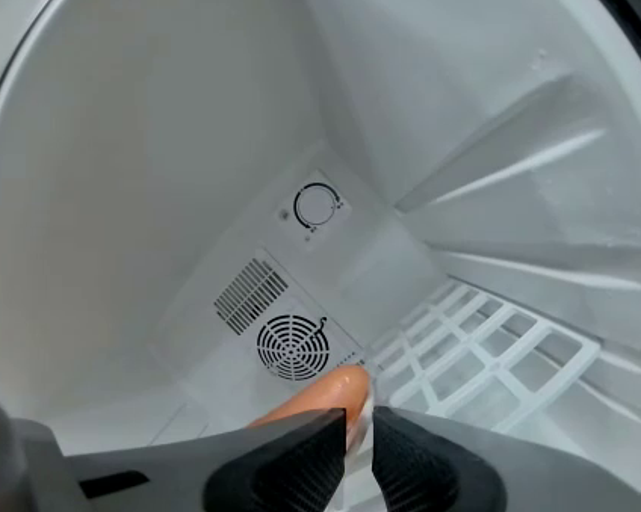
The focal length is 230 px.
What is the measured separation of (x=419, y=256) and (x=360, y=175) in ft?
0.32

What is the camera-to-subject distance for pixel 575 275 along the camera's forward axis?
4.6 centimetres

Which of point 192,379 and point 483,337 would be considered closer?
point 483,337

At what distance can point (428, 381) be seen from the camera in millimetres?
107

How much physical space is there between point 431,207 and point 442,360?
0.306 feet

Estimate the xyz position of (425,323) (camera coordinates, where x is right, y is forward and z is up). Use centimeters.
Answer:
(8.4, 16.5, -5.4)

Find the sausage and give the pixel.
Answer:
[321,400]

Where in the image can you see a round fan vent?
(292, 349)

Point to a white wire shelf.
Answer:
[486,343]

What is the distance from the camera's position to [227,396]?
267mm

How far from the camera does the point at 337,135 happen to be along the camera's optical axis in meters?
0.18

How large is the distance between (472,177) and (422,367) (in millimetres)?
113

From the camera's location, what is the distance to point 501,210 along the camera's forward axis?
0.07 meters

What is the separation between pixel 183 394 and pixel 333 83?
372 millimetres

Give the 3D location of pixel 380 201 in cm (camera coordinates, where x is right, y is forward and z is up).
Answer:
(5.6, 21.6, 5.4)

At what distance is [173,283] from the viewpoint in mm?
239

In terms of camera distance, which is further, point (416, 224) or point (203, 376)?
point (203, 376)

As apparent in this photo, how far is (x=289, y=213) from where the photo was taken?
0.764ft

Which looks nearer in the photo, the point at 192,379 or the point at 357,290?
the point at 357,290

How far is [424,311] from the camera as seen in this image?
0.19 meters
